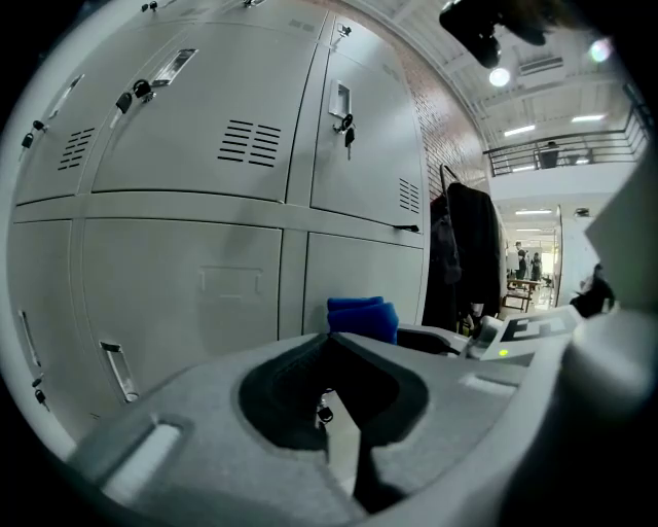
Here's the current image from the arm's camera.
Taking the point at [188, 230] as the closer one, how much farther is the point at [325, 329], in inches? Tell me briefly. 3.2 in more distance.
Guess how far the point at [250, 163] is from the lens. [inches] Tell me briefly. Somewhere near 6.0 in.
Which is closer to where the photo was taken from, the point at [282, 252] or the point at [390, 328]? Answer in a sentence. Pretty sure it's the point at [390, 328].
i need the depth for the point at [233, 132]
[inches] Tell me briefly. 5.4 in from the camera.
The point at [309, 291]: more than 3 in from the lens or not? yes
